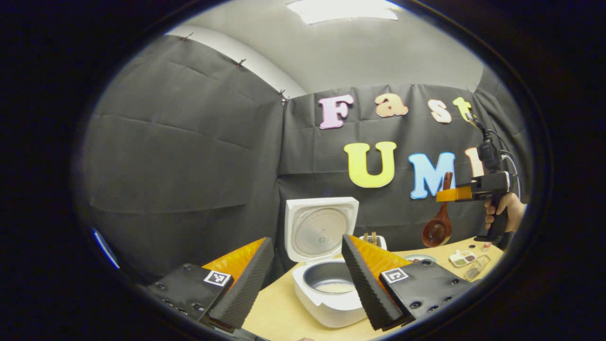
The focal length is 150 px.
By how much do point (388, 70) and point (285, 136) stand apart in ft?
8.184

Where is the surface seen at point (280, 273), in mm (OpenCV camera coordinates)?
(-202, 1042, 1077)

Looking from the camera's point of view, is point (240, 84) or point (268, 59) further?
point (268, 59)

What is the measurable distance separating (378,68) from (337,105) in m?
1.958

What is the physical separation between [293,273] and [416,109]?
1383 millimetres

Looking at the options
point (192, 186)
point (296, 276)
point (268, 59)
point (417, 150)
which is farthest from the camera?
point (268, 59)

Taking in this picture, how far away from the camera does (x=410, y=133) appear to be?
83.7 cm

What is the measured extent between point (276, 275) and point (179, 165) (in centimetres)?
123.9

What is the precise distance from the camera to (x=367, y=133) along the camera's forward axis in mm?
987

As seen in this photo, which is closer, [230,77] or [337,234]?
[337,234]

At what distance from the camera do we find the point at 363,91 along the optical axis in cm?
106.3

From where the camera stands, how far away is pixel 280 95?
4.522 ft

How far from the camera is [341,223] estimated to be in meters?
0.503

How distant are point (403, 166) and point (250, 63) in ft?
7.847

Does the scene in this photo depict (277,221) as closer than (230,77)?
No

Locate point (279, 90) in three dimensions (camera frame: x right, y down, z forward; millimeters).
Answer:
(-270, -1051, 1448)

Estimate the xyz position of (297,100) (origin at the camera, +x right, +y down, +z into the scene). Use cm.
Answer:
(-5.6, -82.1, 135.9)

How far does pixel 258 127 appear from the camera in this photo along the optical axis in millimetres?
1073

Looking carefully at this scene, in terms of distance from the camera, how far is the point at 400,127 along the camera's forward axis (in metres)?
0.878

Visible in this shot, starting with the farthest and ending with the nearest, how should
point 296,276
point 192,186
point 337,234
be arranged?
point 192,186 → point 337,234 → point 296,276

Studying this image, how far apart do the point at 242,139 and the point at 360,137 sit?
32.58 inches

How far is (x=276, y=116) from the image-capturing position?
1285 mm

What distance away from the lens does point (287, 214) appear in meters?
0.435
